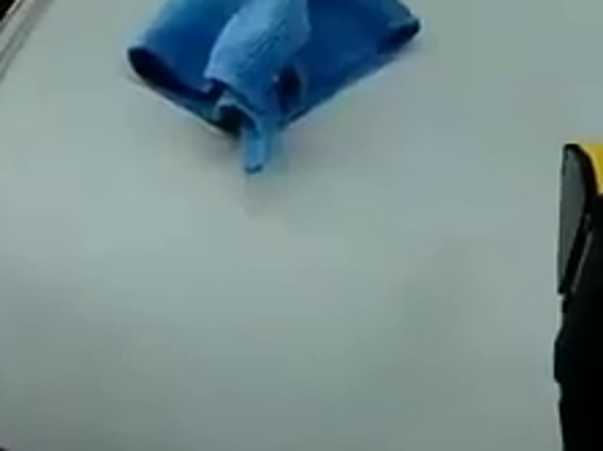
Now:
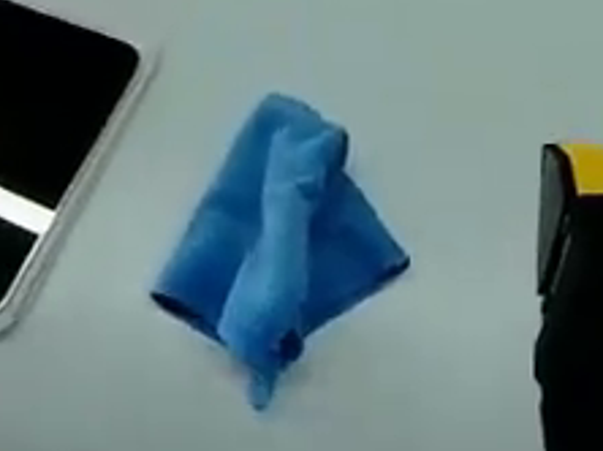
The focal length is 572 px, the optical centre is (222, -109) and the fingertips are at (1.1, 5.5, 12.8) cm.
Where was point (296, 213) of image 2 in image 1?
out of view
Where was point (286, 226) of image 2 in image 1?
out of view
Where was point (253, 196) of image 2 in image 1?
out of view
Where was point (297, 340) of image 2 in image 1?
[297, 86]
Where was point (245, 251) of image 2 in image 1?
[237, 7]
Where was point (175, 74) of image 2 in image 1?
out of view
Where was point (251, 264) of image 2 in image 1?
[244, 7]
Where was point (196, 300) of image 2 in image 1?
[181, 56]
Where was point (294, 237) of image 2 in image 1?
out of view
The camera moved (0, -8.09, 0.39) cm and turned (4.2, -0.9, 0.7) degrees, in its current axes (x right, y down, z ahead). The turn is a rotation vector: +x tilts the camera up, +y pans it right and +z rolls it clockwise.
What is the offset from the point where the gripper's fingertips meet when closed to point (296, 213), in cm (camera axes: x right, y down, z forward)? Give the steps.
In image 1: out of view, so can't triangulate
Estimated depth ≈ 18.6 cm
Right of the camera ≈ 2.7 cm
Down from the camera ≈ 11.9 cm
From the fingertips = (right, down, depth) − fingertips = (2.7, 11.9, 18.6) − (1.1, 5.5, 12.8) = (1.6, 6.4, 5.8) cm
Between the fingers? no
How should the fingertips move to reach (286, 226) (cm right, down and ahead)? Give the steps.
In image 1: out of view, so can't triangulate
Estimated depth ≈ 18.0 cm
Right of the camera ≈ 2.3 cm
Down from the camera ≈ 12.1 cm
From the fingertips = (right, down, depth) − fingertips = (2.3, 12.1, 18.0) − (1.1, 5.5, 12.8) = (1.2, 6.6, 5.2) cm
Between the fingers? no
